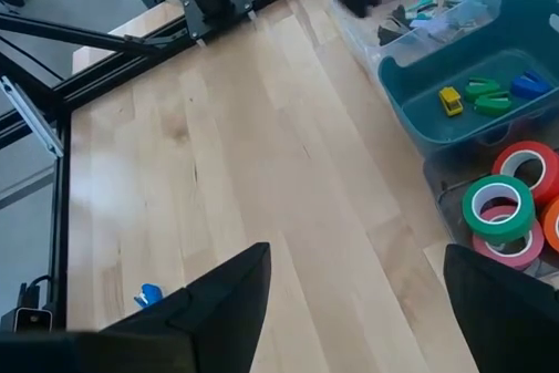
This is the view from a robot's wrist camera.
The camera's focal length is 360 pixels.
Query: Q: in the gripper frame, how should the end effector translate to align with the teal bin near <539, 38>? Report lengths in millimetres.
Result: Right by 238 mm, then up by 84 mm
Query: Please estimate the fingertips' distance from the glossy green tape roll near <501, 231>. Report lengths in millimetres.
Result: About 257 mm
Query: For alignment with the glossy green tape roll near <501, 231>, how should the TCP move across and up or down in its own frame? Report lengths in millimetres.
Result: Right by 145 mm, then down by 86 mm
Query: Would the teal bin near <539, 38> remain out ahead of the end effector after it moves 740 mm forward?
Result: Nope
